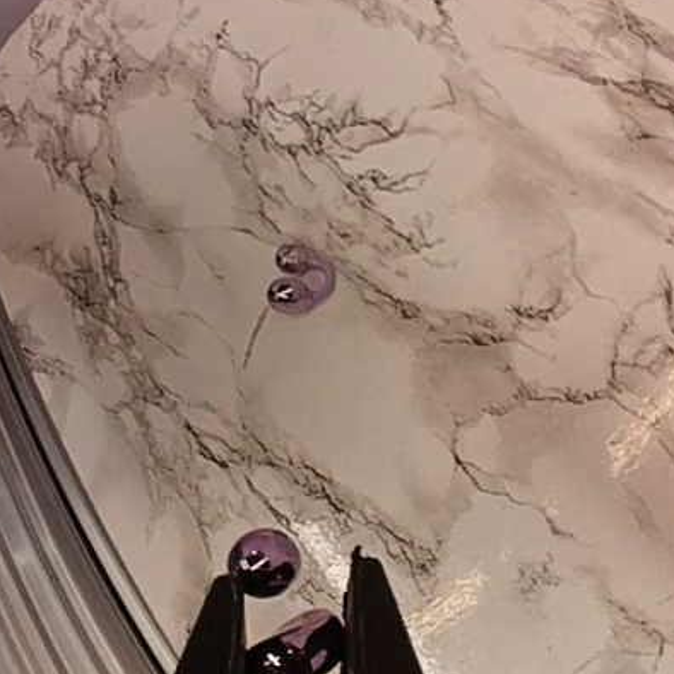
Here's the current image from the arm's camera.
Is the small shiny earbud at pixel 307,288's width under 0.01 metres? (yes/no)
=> no
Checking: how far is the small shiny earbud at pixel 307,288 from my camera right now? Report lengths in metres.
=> Approximately 0.240 metres.
